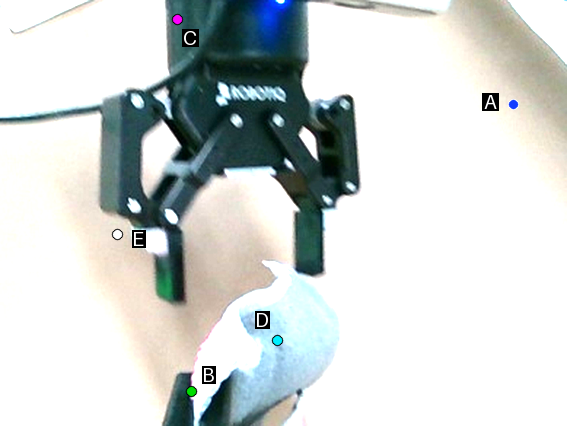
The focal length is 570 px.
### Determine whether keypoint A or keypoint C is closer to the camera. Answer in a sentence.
From the camera's viewpoint, the closer of keypoint A and keypoint C is keypoint C.

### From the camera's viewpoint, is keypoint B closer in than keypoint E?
yes

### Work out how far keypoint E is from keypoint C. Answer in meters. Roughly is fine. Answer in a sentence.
A straight line from keypoint E to keypoint C would be 0.36 metres long.

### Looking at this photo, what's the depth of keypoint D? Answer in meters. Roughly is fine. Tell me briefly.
From the lens, keypoint D is about 0.19 metres away.

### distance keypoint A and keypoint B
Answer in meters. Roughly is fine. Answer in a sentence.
Between keypoint A and keypoint B, the distance is 0.62 metres.

